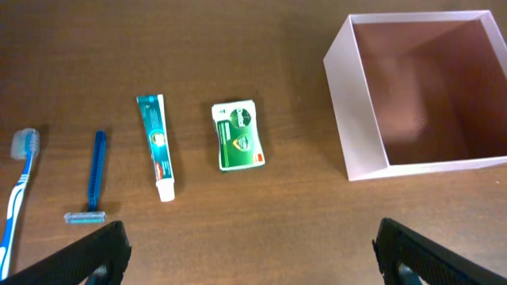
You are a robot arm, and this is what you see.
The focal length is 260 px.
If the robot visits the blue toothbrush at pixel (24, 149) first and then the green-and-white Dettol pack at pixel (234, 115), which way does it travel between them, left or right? right
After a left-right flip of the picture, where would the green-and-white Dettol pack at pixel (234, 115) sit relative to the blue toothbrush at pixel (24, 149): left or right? left
